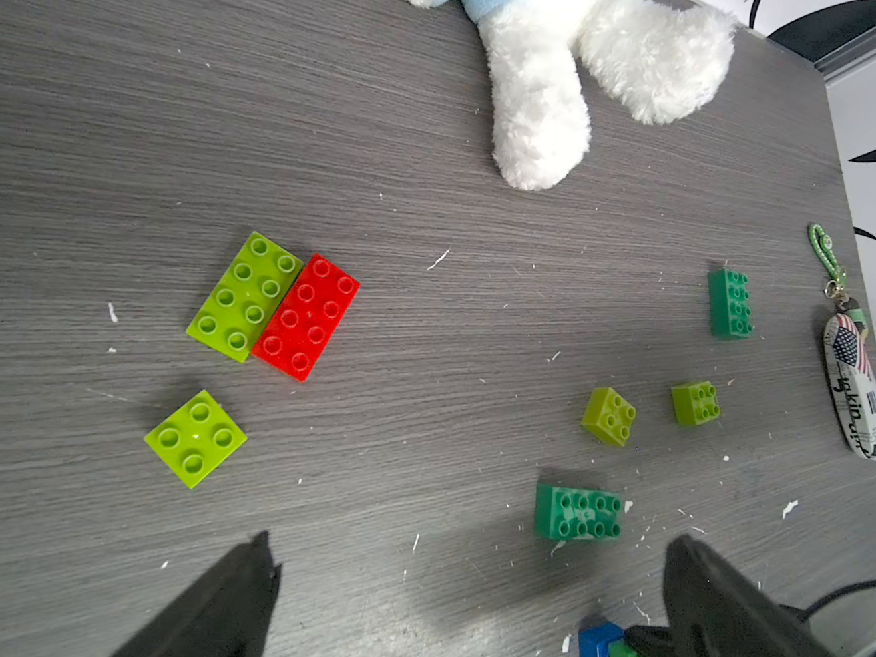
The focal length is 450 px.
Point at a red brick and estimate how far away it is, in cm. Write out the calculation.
Pixel: (305, 317)
Endpoints: (277, 368), (337, 267)
Apparent span = sqrt((337 - 277)^2 + (368 - 267)^2) = 117 px
Real span ≈ 6.3 cm
Distance from the camera = focal length * real span / apparent span = 450 * 6.3 / 117 = 24.2 cm
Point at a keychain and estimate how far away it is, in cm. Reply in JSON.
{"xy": [852, 376], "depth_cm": 52.3}
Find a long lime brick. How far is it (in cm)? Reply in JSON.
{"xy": [245, 297], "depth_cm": 24.3}
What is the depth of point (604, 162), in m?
0.416
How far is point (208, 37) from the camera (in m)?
0.268
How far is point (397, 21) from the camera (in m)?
0.334
